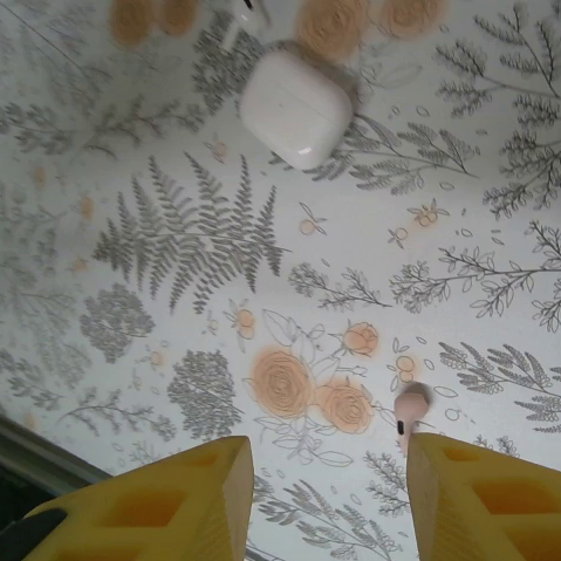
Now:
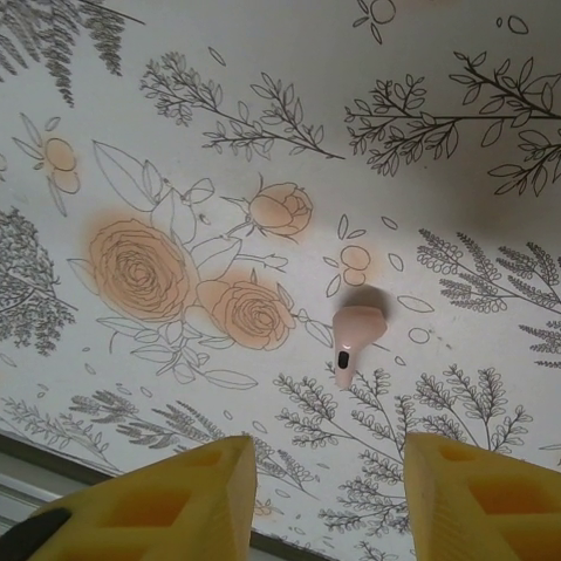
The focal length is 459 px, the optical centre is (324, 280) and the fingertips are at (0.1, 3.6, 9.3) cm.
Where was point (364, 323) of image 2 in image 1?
[412, 403]
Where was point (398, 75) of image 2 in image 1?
[413, 261]
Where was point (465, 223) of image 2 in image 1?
[464, 336]
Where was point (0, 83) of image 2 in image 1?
[222, 285]
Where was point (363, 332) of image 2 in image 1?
[412, 409]
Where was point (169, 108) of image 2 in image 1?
[301, 289]
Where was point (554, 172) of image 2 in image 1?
[506, 302]
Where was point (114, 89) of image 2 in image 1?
[276, 283]
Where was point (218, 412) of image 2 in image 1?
[327, 488]
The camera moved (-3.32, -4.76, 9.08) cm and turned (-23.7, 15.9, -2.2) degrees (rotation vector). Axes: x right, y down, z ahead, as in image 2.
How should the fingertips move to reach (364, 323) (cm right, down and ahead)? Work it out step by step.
In image 1: (412, 403)
Lens distortion: small
Without the rotation = (412, 403) rotated by (23.7, -15.9, 2.2) degrees = (280, 209)
Shift in y = 209 - 323 = -114 px
Pixels from centre = 209 - 280 = -71 px
Depth = (focal length * move down - pixels from centre * move ahead) / shift = (459 * (-4.76) - (-71) * 9.08) / (-114) = (-2184.84 - (-644.68)) / (-114) = -1540.16 / (-114) = 13.5 cm
Right of the camera = (x - centre x) * depth / focal length = (364 - 324) * 13.5 / 459 = 1.2 cm
Down from the camera = (y - centre y) * depth / focal length = (323 - 280) * 13.5 / 459 = 1.3 cm
Offset = (right, down, depth) - fingertips = (1.2, 1.3, 13.5) - (0.1, 3.6, 9.3) = (1.1, -2.3, 4.2) cm
Is that point where the fingertips would close? no
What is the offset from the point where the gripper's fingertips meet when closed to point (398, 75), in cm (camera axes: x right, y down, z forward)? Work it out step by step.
In image 1: (413, 261)
Lens distortion: small
Without the rotation = (413, 261) rotated by (23.7, -15.9, 2.2) degrees = (290, 58)
Shift in x = 290 - 398 = -108 px
Pixels from centre = 290 - 324 = -34 px
Depth = (focal length * move right - pixels from centre * move ahead) / shift = (459 * (-3.32) - (-34) * 9.08) / (-108) = (-1523.88 - (-308.72)) / (-108) = -1215.16 / (-108) = 11.3 cm
Right of the camera = (x - centre x) * depth / focal length = (398 - 324) * 11.3 / 459 = 1.8 cm
Down from the camera = (y - centre y) * depth / focal length = (75 - 280) * 11.3 / 459 = -5.0 cm
Offset = (right, down, depth) - fingertips = (1.8, -5.0, 11.3) - (0.1, 3.6, 9.3) = (1.7, -8.6, 2.0) cm
Is that point where the fingertips would close? no
